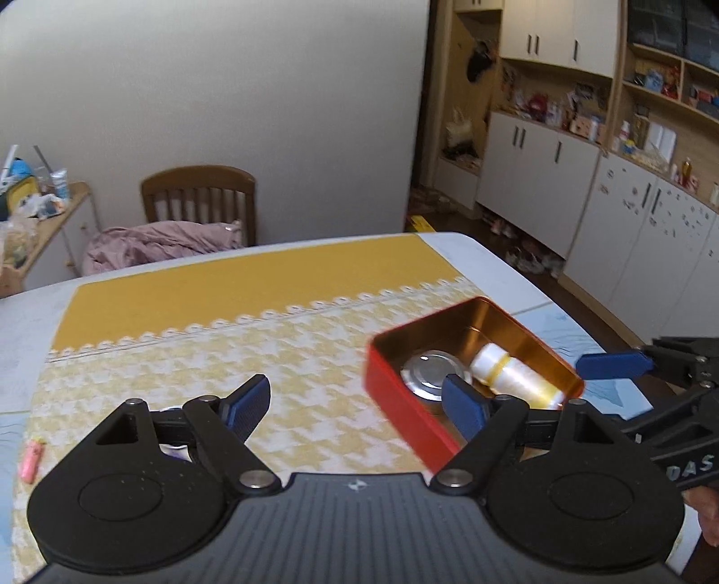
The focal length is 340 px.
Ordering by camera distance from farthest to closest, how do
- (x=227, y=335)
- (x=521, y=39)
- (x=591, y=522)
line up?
1. (x=521, y=39)
2. (x=227, y=335)
3. (x=591, y=522)

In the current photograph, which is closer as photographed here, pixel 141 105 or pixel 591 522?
pixel 591 522

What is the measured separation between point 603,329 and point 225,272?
6.779 feet

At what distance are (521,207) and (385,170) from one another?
139.1 cm

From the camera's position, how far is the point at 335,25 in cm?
90.1

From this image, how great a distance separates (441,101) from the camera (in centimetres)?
263.7

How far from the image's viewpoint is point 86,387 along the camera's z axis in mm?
310

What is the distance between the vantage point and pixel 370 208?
141.3 centimetres

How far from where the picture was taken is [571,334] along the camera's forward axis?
1.525 ft

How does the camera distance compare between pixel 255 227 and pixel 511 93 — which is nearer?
pixel 255 227

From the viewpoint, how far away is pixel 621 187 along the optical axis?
140.4cm

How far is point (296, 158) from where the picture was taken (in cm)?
116.2

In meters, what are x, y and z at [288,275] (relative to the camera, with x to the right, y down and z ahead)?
(-0.109, -0.039, 0.530)

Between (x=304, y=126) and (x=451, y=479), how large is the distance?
1.254 m

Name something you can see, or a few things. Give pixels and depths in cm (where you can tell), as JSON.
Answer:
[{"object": "wooden chair", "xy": [200, 202], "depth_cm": 105.8}, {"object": "red tin box", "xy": [396, 395], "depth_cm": 30.3}, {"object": "yellow band", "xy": [495, 370]}, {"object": "silver-lidded jar", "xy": [429, 371], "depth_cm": 34.8}]

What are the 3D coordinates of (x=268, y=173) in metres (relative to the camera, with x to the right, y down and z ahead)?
(-0.328, -0.467, 1.153)

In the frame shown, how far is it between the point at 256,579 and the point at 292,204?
1320 millimetres

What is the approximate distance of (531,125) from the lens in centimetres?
188.8
